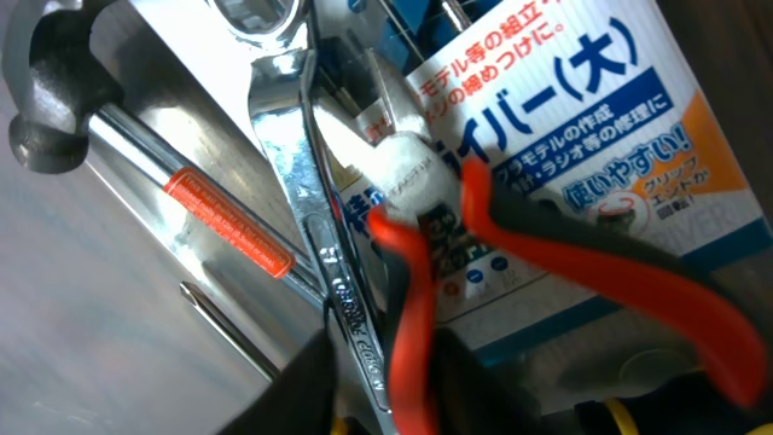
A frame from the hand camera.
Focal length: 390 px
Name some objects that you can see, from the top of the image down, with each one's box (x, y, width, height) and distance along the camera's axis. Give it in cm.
1. silver wrench: [209, 0, 186, 434], 7.4 cm
2. metal hammer: [2, 0, 322, 311], 8.8 cm
3. screwdriver package: [342, 0, 429, 362], 7.2 cm
4. red-handled pliers: [368, 64, 400, 371], 7.5 cm

